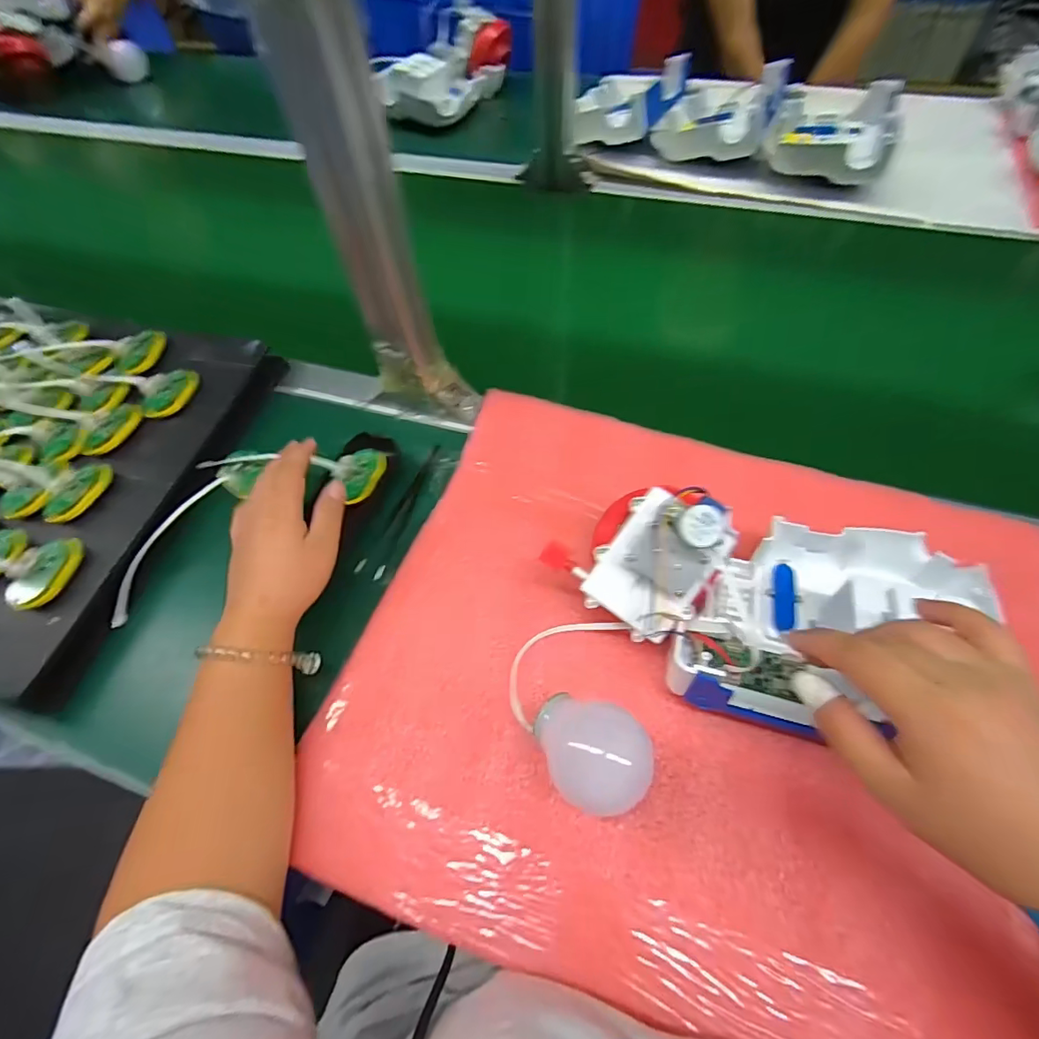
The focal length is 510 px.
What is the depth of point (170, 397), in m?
0.466
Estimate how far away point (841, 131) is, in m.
0.634
